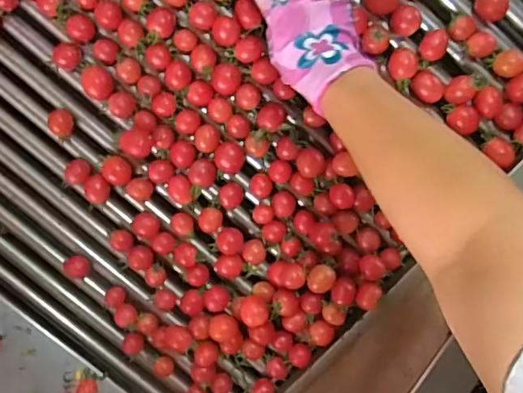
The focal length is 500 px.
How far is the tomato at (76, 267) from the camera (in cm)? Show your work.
Edge pixels: (62, 267), (91, 267)
Actual size ~ 3.4 cm
Apparent size = 91 - 62 = 29 px
Depth = focal length * actual size / apparent size = 500 * 3.4 / 29 = 58.6 cm
